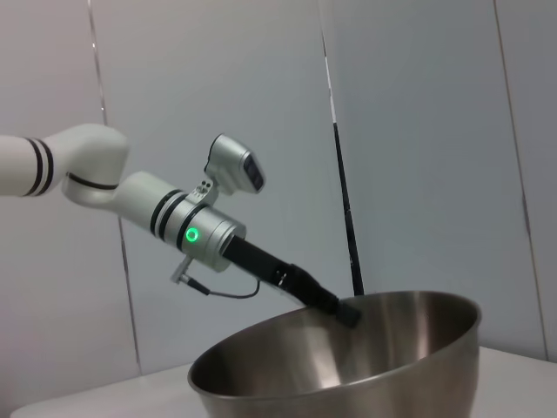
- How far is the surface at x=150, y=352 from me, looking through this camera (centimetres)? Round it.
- Close to 83 centimetres.
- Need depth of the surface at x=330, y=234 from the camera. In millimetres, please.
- 987 millimetres.
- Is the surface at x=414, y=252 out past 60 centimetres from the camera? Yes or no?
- yes
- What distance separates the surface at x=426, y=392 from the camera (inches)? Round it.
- 12 inches.
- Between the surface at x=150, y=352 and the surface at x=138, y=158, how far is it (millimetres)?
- Estimated: 303 millimetres.
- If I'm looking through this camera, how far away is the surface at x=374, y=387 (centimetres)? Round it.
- 30 centimetres from the camera.
